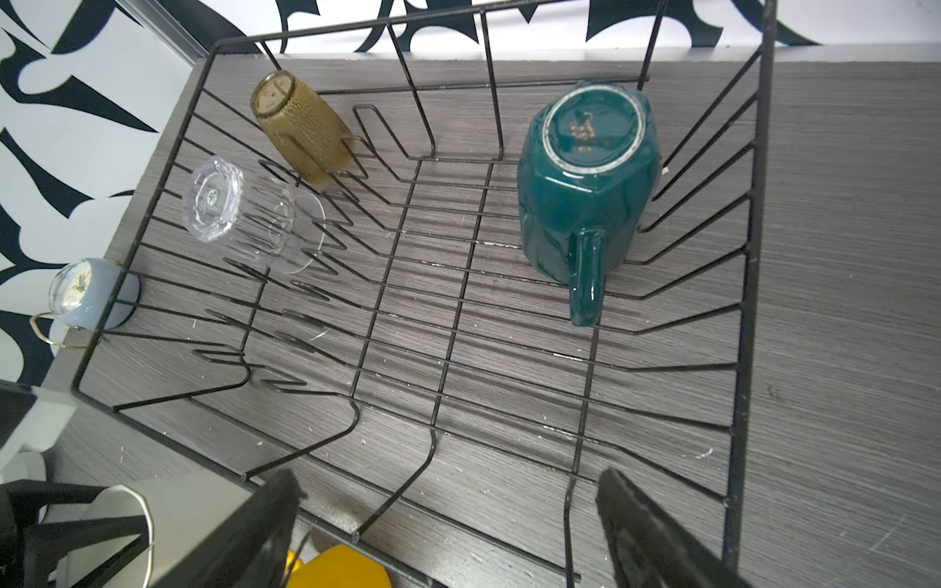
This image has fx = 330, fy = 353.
Of the amber tumbler at (300, 128) and the dark-green mug at (586, 183), the one sitting further away is the amber tumbler.
distance from the dark-green mug at (586, 183) to the amber tumbler at (300, 128) is roughly 27.4 centimeters
The real width of the amber tumbler at (300, 128) is roughly 6.4 centimeters.
